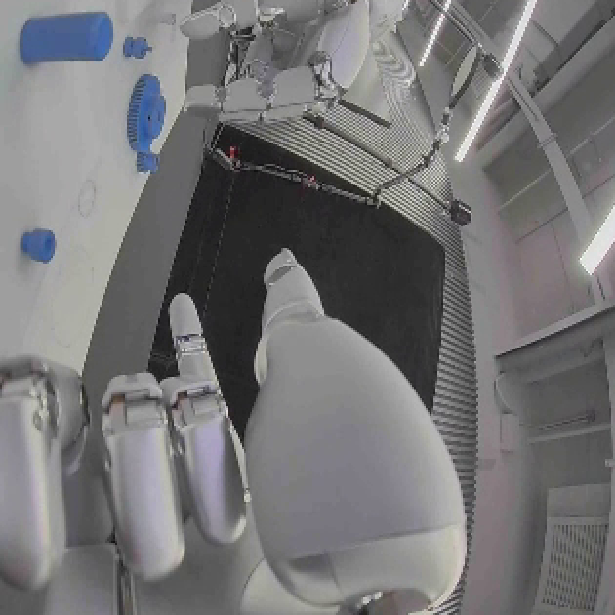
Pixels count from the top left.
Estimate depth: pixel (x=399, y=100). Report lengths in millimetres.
2314mm or so.

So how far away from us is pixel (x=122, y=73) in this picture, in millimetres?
Maybe 142mm.

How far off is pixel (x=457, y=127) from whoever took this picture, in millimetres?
Close to 2597mm.

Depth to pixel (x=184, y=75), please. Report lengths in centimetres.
Approximately 29.0cm.

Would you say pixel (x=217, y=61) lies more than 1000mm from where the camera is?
nope

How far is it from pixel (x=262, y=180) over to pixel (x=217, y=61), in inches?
Somewhere around 23.0in.

